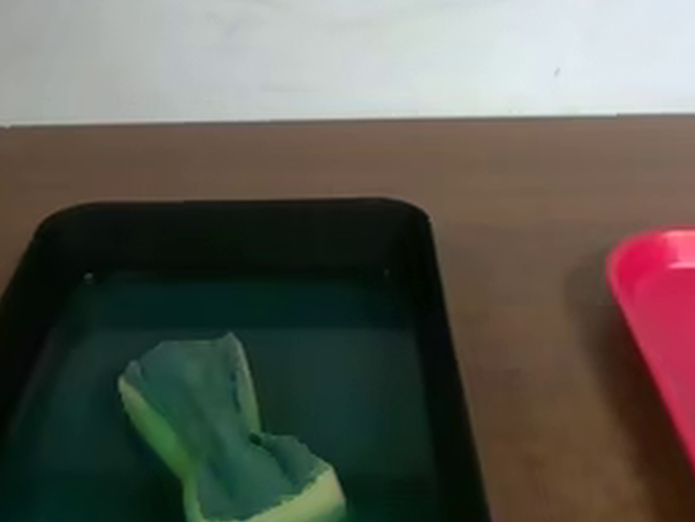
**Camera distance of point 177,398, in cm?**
Close to 33.0 centimeters.

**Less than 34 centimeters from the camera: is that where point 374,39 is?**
No

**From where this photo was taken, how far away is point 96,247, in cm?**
I'd estimate 44.7 centimeters.

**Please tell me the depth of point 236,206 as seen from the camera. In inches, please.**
The camera is 17.2 inches from point 236,206.

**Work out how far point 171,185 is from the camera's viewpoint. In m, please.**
0.551 meters or so.

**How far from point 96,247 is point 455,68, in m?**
Close to 0.295 meters.

